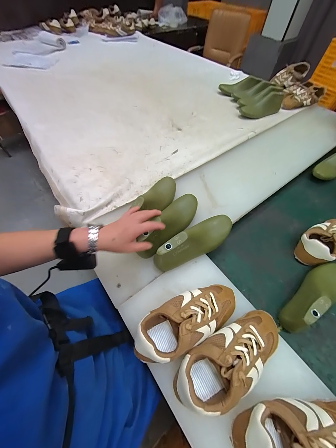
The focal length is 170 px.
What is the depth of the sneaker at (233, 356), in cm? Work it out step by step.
Edges: (181, 403), (273, 318)
Actual span parallel to the image plane ≈ 22.1 cm
Apparent span = √((273 - 181)² + (403 - 318)²) = 125 px
Depth = focal length × actual span / apparent span = 170 × 22.1 / 125 = 30.1 cm
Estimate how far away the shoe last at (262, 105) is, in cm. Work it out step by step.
Edges: (239, 111), (283, 97)
Actual span parallel to the image plane ≈ 22.4 cm
Apparent span = √((283 - 239)² + (111 - 97)²) = 46 px
Depth = focal length × actual span / apparent span = 170 × 22.4 / 46 = 82.8 cm
